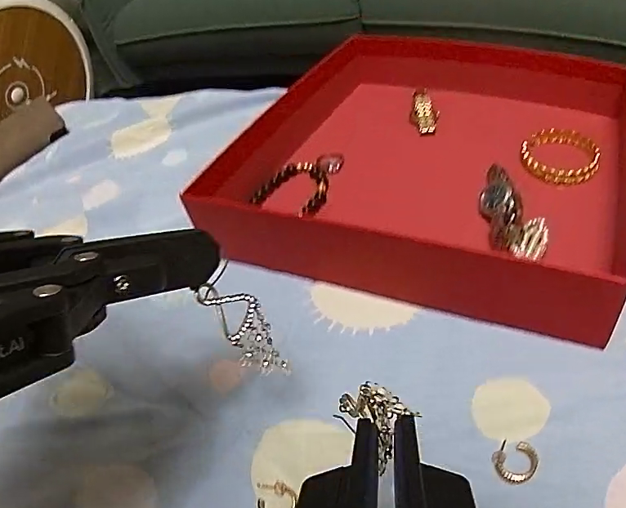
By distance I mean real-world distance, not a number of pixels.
range the spot at (588, 51) to the spot at (245, 169): 686 millimeters.
the spot at (133, 60) to the spot at (525, 388) straight line: 1317 millimeters.
which farther the spot at (133, 60) vs the spot at (525, 388): The spot at (133, 60).
